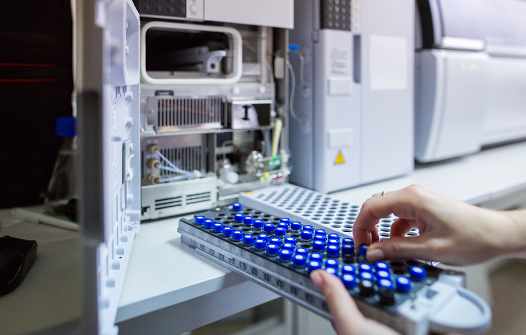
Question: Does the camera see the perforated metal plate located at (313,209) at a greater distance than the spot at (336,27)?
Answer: Nope

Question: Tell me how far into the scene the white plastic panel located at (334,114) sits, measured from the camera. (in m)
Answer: 0.976 metres

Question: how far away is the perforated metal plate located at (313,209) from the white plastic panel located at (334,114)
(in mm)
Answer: 216 millimetres

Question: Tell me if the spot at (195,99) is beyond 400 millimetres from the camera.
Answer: Yep

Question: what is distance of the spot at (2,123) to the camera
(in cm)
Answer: 91.9 centimetres

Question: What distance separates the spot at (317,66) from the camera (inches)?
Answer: 38.0 inches

